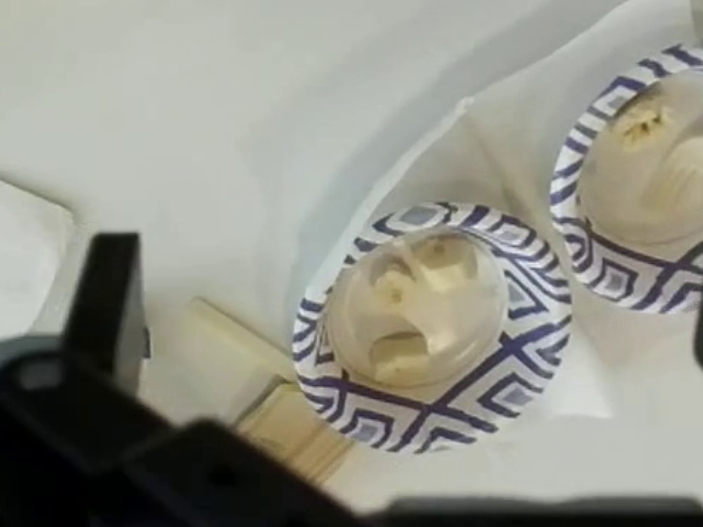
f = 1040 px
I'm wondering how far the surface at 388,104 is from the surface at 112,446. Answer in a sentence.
The distance is about 450 mm.
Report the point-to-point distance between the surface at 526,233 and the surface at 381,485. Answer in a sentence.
I get 177 mm.
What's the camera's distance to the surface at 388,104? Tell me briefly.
Close to 535 mm.
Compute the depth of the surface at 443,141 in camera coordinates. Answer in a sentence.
I'd say 550 mm.
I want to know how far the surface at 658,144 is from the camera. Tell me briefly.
571 mm, roughly.
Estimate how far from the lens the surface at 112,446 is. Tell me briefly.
98 mm, roughly.
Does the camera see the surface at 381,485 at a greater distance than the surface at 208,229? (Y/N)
Y
